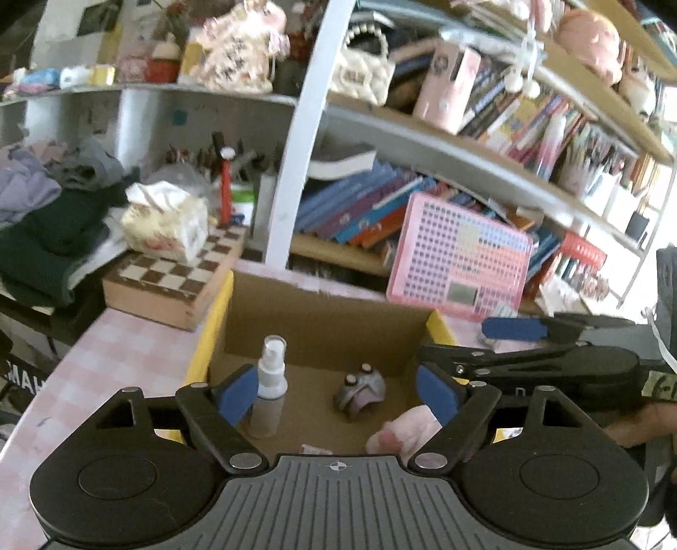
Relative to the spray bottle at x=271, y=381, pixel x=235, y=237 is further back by 299mm.
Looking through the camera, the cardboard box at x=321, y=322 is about 349mm away.
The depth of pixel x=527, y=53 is 351mm.
